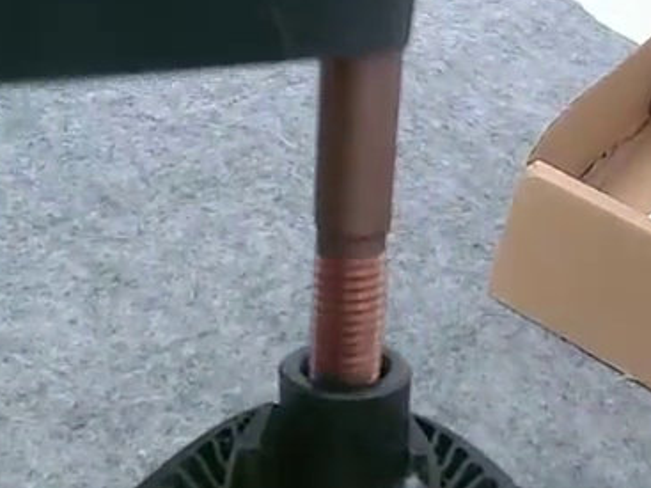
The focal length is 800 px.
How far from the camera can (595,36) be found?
0.49m

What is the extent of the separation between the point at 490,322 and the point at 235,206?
0.396 ft

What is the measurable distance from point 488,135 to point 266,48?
323 millimetres

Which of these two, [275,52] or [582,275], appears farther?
[582,275]

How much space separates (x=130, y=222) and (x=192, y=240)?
0.090 ft

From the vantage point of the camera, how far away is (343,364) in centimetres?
11.8

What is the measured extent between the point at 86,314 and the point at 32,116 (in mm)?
126

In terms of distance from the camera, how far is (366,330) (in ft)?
0.39

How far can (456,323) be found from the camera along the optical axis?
31.5cm

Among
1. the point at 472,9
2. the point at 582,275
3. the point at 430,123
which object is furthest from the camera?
the point at 472,9

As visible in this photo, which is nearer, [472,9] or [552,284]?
[552,284]

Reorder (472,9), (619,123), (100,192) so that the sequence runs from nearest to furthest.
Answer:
1. (100,192)
2. (619,123)
3. (472,9)

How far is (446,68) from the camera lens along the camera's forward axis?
0.45 meters

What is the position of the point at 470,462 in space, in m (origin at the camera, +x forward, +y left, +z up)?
(0.112, -0.021, -0.031)

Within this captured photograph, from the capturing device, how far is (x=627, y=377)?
302 mm

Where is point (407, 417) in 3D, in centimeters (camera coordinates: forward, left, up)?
(12.2, -1.3, -2.7)

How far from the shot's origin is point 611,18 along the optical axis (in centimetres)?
50.9

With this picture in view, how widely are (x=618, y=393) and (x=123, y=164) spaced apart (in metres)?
0.23

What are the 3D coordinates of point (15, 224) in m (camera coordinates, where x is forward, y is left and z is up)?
(0.335, 0.124, 0.007)

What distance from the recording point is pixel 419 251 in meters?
0.34

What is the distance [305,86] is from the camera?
1.385ft

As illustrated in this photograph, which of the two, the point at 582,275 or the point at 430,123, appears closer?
the point at 582,275
